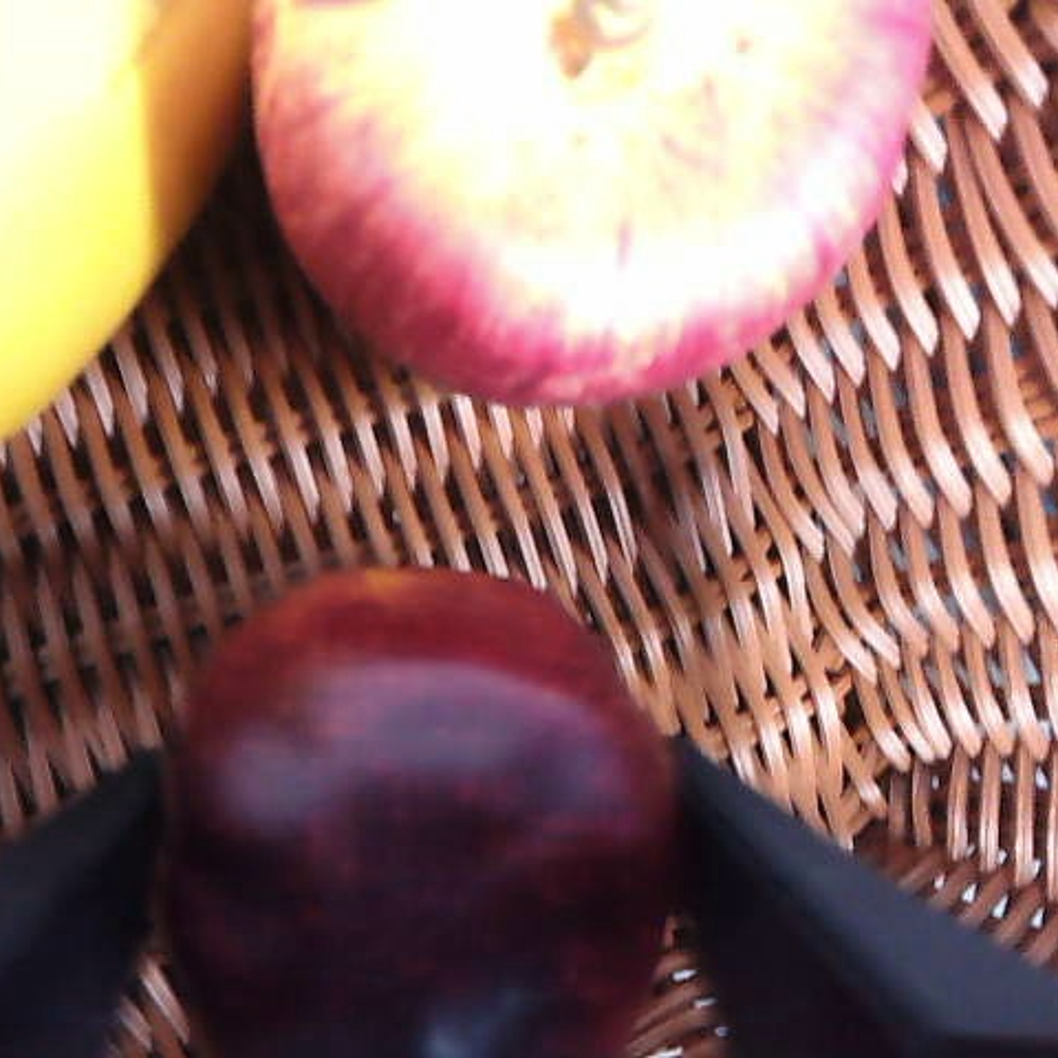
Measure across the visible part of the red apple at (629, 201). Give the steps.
Actual size ≈ 6.1 cm
Opposite edges: (272, 201), (882, 201)
Size in pixels = 882 - 272 = 610 px
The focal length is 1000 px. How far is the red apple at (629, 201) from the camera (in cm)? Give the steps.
Distance = focal length · actual size / size in pixels = 1000 · 6.1 / 610 = 10.0 cm
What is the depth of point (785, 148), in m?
0.09
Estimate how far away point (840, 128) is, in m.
0.09
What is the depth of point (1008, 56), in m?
0.11
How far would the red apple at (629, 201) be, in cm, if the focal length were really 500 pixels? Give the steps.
Distance = focal length · actual size / size in pixels = 500 · 6.1 / 610 = 5.0 cm
